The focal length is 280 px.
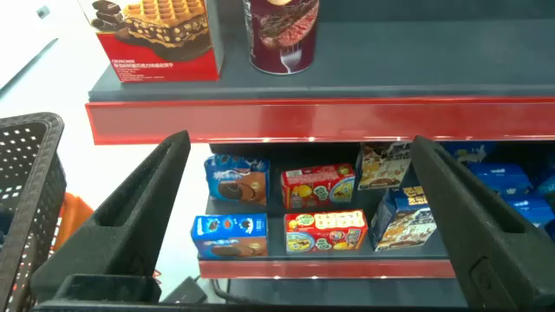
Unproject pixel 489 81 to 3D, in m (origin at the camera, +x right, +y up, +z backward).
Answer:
(0.193, 0.072, -0.256)

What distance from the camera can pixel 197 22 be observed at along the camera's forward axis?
22.5cm

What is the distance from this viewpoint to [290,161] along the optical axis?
23.66 inches

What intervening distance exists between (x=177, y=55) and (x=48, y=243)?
0.238 metres

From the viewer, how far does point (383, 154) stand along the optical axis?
1.834 feet

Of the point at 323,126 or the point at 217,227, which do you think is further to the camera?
the point at 217,227

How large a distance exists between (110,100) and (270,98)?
0.480ft

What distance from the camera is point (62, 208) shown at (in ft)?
1.077

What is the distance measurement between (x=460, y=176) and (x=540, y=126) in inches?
9.37

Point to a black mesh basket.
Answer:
(31,199)

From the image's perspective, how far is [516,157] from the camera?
0.542 meters

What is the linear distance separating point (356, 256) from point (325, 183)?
149mm

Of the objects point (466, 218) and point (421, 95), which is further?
point (421, 95)

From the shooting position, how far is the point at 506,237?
7.8 cm

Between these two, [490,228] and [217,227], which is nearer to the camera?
[490,228]

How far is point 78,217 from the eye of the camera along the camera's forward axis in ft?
1.113

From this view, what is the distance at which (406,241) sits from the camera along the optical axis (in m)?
0.524

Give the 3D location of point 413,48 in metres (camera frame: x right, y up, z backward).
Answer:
(0.141, 0.116, -0.293)
